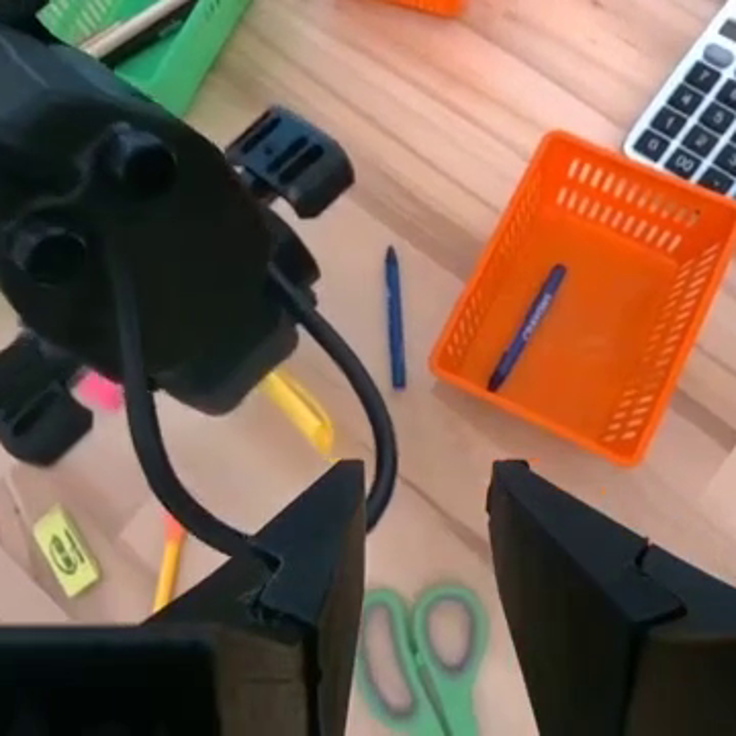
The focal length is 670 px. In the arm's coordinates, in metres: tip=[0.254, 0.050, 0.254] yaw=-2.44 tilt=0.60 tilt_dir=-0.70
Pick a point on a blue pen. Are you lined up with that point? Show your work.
Blue pen: pixel (526, 328)
Spot straight below the gripper: (447, 518)
Offset right in the image ≈ 0.048 m
Offset up in the image ≈ 0.107 m
Image right, in the arm's axes = (cos(yaw), sin(yaw)) = (cos(-2.44), sin(-2.44)) = (-0.764, -0.645)
Image up, in the arm's axes = (-sin(yaw), cos(yaw)) = (0.645, -0.764)
Move = offset right × image right + offset up × image up = 0.048 × (-0.764, -0.645) + 0.107 × (0.645, -0.764) = (0.032, -0.113) m
Goal = tip + move = (0.254, 0.050) + (0.032, -0.113) = (0.286, -0.063) m
Length of the move = √(0.032² + (-0.113)²) = 0.117 m
Lined up (within 0.02 m)? 0.117 ≥ 0.02, so no
